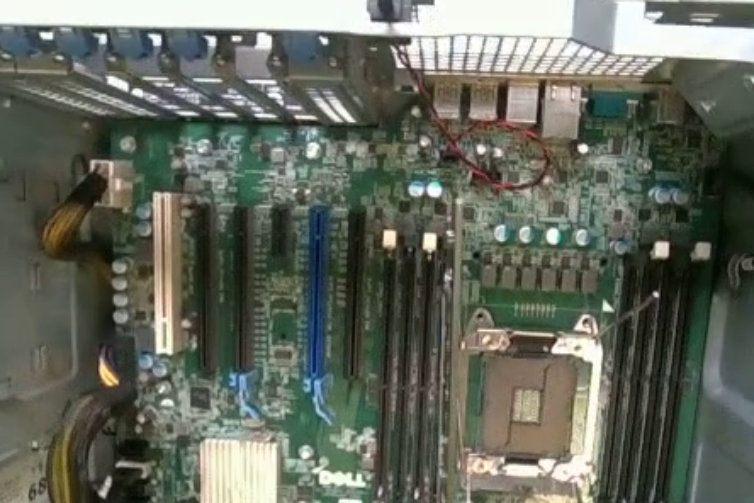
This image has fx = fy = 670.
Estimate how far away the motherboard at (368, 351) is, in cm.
36.3
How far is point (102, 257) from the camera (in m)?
0.359
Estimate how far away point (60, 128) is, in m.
0.326
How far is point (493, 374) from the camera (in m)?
0.363
